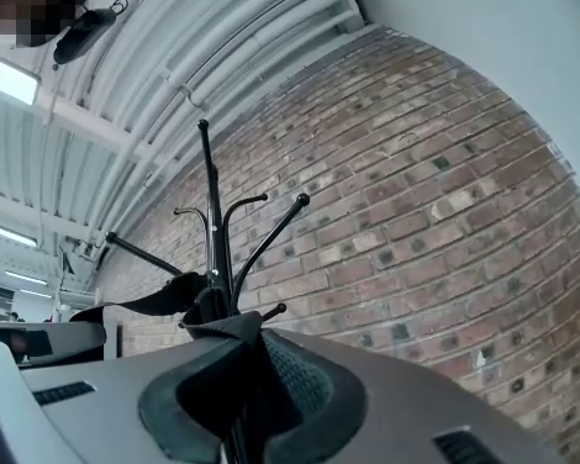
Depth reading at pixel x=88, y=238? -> 1.518 m
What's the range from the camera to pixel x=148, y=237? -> 1.250 m
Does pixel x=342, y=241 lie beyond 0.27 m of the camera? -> yes
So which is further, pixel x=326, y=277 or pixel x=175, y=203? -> pixel x=175, y=203
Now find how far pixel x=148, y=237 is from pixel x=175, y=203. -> 0.446 m
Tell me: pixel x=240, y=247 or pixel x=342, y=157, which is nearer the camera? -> pixel x=342, y=157
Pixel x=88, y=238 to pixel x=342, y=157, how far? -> 2.845 m
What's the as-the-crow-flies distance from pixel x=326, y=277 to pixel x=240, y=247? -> 0.355 m
